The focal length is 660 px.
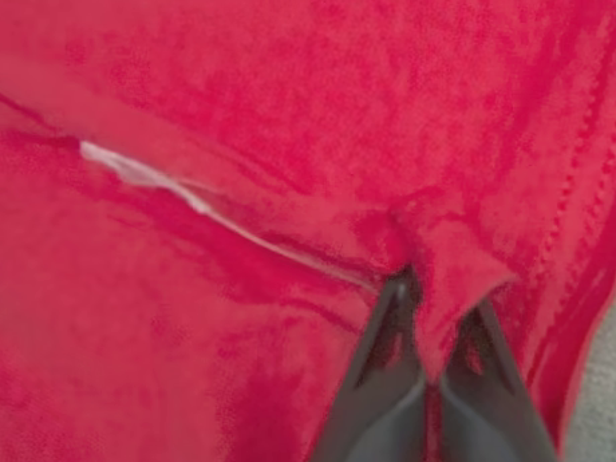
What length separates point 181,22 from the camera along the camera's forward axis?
0.123 meters

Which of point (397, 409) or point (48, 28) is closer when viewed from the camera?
point (397, 409)

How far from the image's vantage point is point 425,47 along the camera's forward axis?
108 millimetres

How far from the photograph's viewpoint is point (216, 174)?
11.2 cm

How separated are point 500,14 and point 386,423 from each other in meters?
0.069

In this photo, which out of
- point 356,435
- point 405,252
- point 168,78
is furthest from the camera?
point 168,78

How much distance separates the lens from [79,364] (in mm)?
117

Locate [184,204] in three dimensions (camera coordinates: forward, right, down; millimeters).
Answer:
(115, -20, -5)

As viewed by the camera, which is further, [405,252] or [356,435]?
[405,252]

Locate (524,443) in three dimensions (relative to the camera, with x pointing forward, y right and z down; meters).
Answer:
(0.068, 0.023, 0.023)

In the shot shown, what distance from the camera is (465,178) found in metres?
0.101

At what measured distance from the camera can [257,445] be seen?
0.103 meters

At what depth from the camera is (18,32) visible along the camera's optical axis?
13.3 cm

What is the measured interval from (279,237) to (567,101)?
50 millimetres

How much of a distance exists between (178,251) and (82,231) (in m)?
0.019

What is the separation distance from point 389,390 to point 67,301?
6.4 centimetres

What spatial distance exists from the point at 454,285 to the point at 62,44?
88mm

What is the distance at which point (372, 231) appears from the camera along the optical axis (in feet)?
0.332

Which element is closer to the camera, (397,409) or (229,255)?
(397,409)

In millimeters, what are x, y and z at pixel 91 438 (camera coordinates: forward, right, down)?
(114, -35, 34)

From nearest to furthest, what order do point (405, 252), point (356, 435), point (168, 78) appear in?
1. point (356, 435)
2. point (405, 252)
3. point (168, 78)

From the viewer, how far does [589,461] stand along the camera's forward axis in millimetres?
90

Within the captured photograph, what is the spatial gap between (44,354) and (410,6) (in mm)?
86
